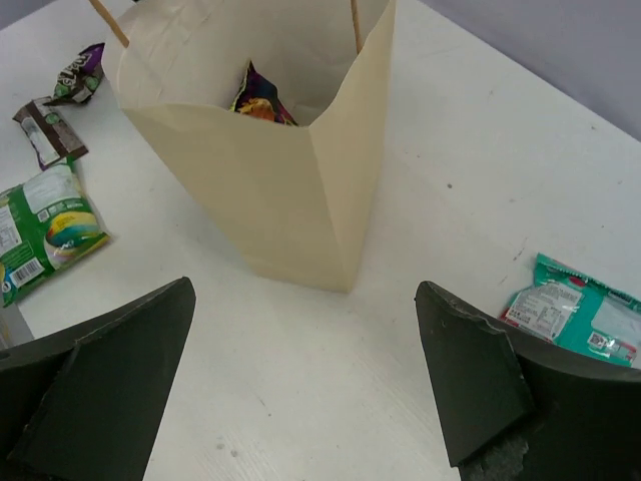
distance camera point (418,355)
Answer in inches.

15.8

Which is the more faraway one, point (598,223) or point (518,461)?

point (598,223)

depth check: point (389,424) vs point (115,272), which is farther

point (115,272)

